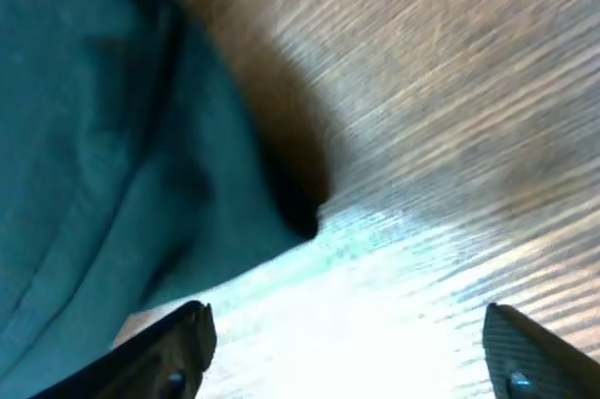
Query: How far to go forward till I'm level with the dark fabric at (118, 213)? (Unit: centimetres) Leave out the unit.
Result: 6.1
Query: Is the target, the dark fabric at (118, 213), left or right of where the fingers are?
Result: left
